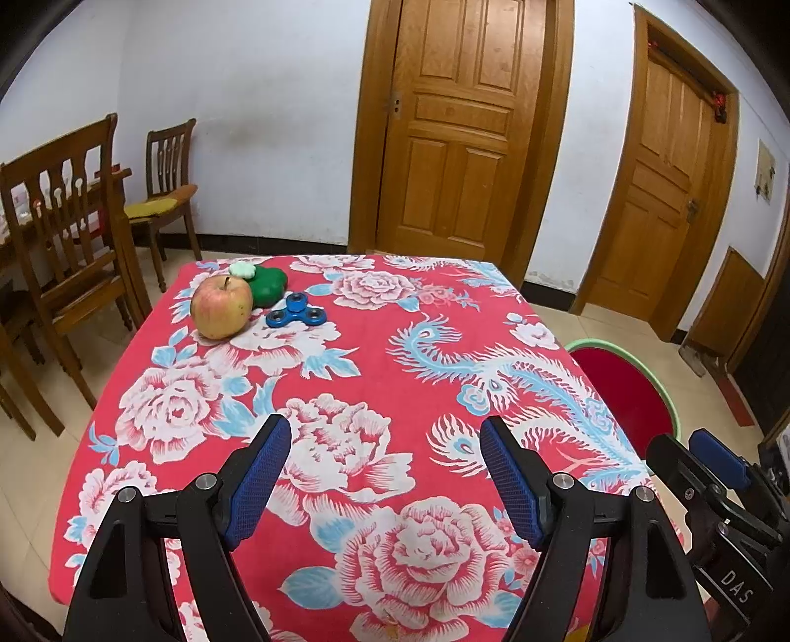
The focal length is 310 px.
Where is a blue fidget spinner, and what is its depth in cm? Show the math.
Position in the image: (297, 310)
Edges: (270, 310), (320, 308)
Size in the image = √((320 − 270)² + (310 − 308)²) = 50 px
Physical size ≈ 6.2 cm
Depth = focal length × physical size ÷ size in the image = 310 × 6.2 ÷ 50 = 38.4 cm
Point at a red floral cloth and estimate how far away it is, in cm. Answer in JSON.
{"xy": [385, 534], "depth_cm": 17.8}
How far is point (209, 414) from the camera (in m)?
0.237
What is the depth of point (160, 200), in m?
1.228
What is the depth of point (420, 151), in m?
1.474
